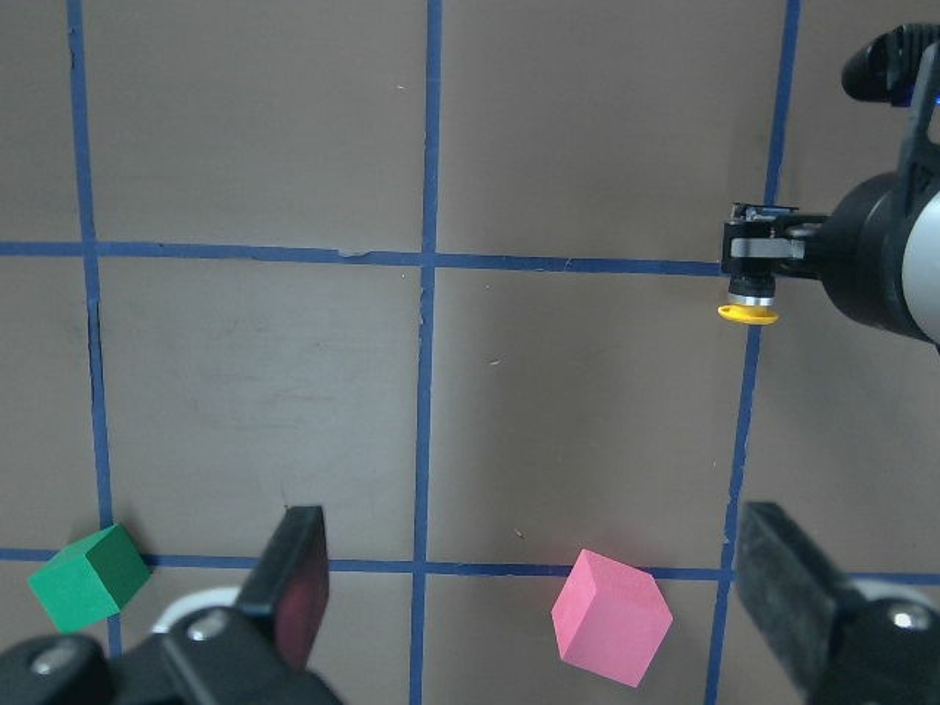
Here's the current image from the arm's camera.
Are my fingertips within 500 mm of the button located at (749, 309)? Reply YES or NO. YES
